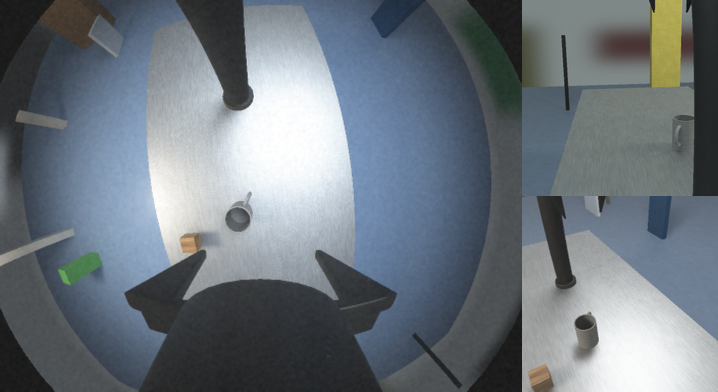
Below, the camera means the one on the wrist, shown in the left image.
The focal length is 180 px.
> Straight-line distance, gripper fingertips to the cube at [190, 243]? Tell me briefly.
About 40.5 centimeters.
> What's the depth of the mug at [239, 215] in this frame? Tell me briefly.
The depth is 49.7 centimeters.
> hand lined up w/ the mug at [239, 215] to within 4.7 centimeters? (Y/N)
N
